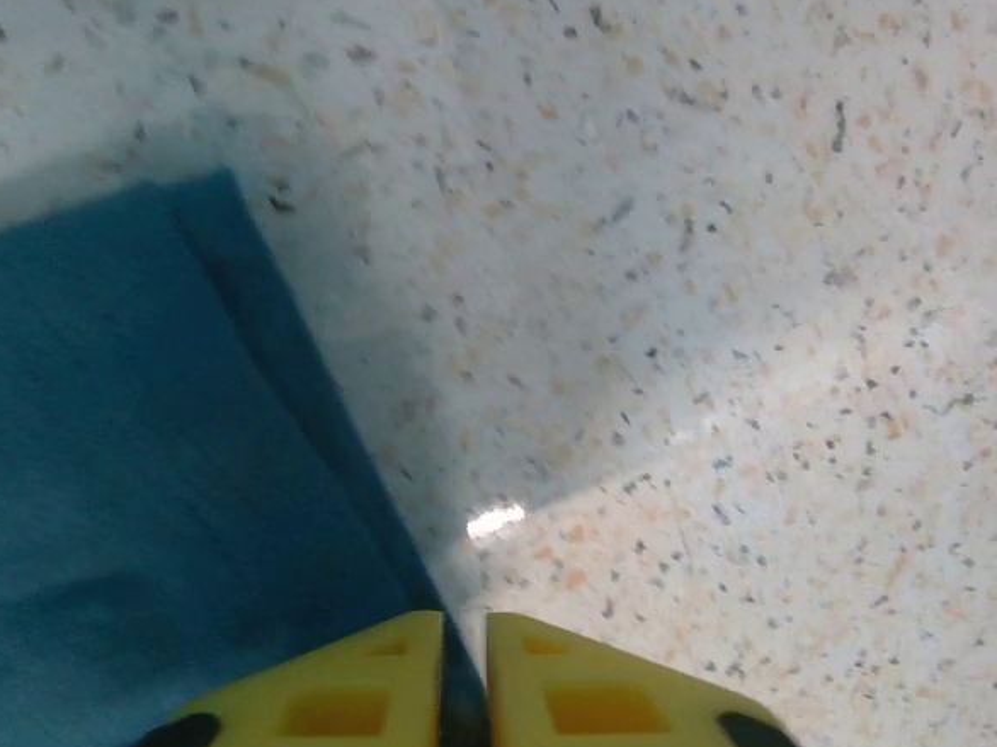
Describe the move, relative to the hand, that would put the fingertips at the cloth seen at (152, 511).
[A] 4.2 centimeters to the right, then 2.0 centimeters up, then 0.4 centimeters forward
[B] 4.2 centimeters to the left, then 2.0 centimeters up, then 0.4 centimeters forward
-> B
